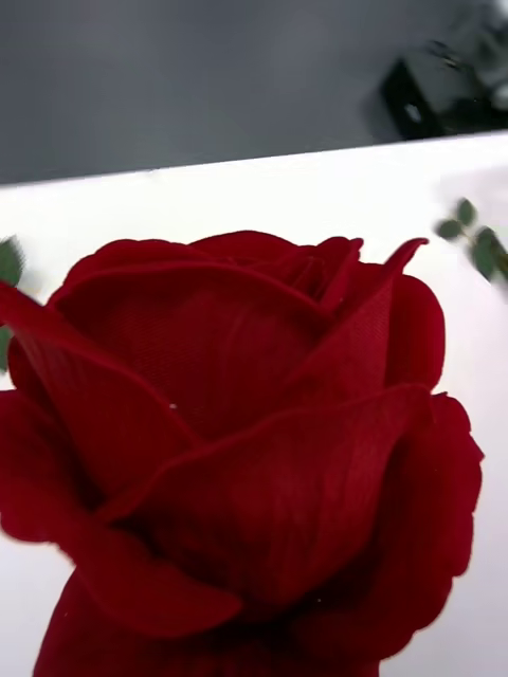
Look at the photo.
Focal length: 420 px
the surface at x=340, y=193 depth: 51.4 cm
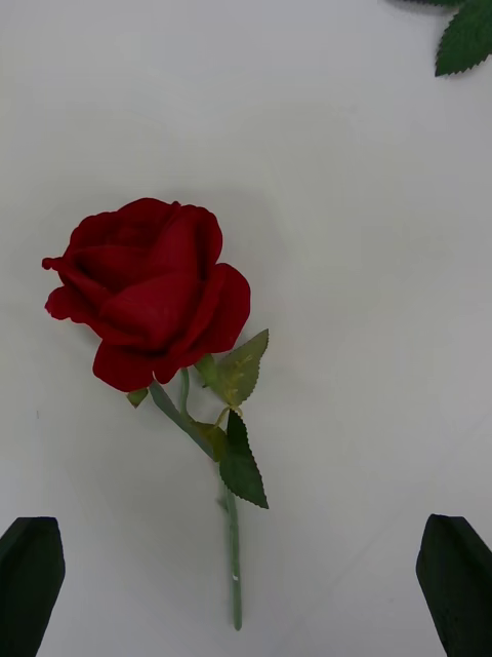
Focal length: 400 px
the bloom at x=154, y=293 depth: 16.0 cm
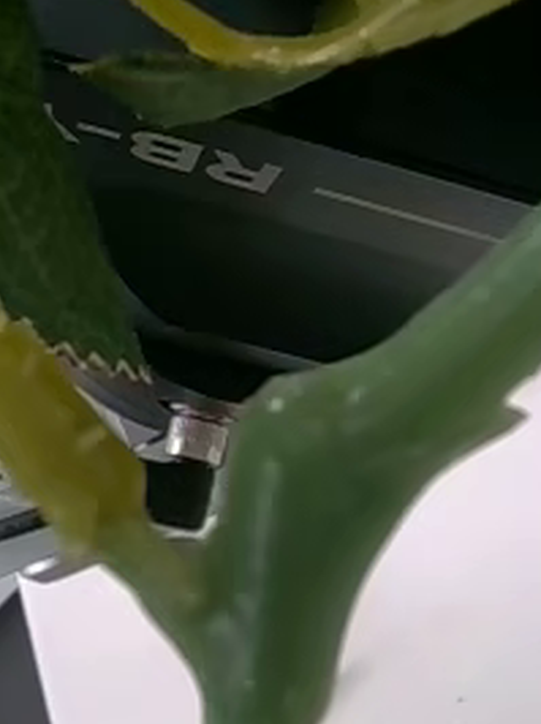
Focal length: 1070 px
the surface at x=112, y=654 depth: 71.2 cm
